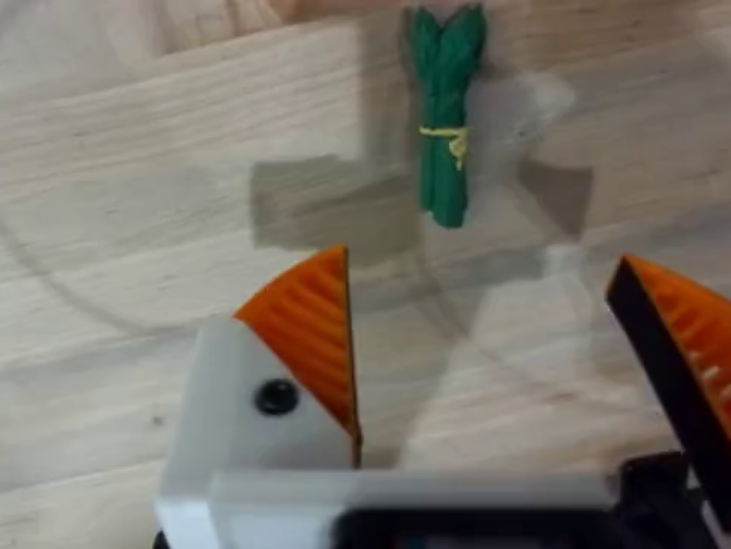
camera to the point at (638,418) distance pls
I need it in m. approx. 0.337 meters
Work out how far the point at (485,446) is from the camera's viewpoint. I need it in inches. approx. 13.1 inches
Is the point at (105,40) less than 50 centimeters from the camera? yes
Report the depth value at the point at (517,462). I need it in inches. approx. 13.3 inches
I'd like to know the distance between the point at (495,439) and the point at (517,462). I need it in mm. approx. 22 millimeters
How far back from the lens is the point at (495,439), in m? approx. 0.331 meters
